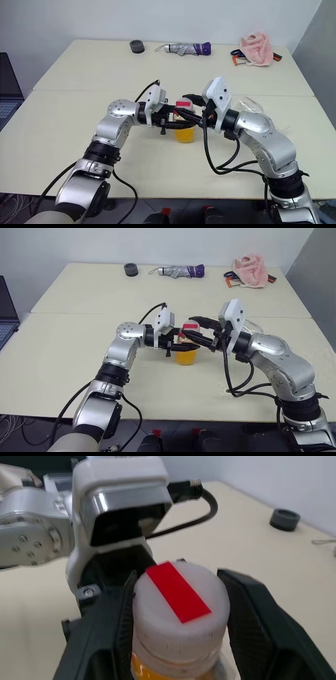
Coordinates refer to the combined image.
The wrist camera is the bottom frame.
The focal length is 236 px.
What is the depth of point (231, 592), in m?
0.087
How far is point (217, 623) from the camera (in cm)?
8.2
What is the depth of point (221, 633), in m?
0.084
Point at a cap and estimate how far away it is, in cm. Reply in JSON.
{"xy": [179, 605], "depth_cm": 8.8}
